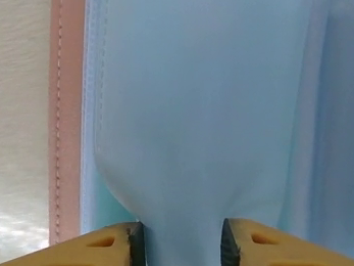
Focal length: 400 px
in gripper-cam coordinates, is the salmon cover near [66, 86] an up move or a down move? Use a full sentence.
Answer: Pointing the TCP at the salmon cover near [66, 86] means moving it in the image up.
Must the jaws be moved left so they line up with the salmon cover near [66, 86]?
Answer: yep
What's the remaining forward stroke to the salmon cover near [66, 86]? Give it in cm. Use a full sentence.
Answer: Ignoring sideways offset, the salmon cover near [66, 86] is ahead of the fingertips along the tool axis by 4.1 cm.
